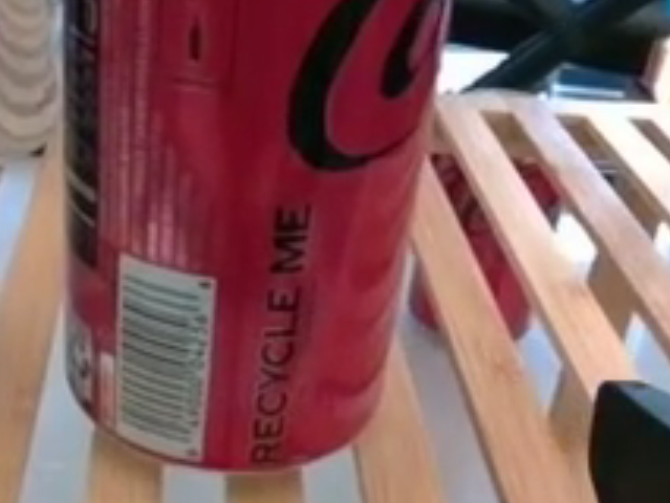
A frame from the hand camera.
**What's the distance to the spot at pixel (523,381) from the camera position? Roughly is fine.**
That's 10 in.

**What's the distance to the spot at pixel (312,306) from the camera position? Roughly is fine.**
That's 7 in.

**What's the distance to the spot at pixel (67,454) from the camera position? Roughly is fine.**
That's 8 in.

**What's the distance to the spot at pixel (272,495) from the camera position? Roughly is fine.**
That's 8 in.

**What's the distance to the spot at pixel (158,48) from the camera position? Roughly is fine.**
That's 6 in.

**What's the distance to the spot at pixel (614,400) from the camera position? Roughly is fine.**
That's 4 in.

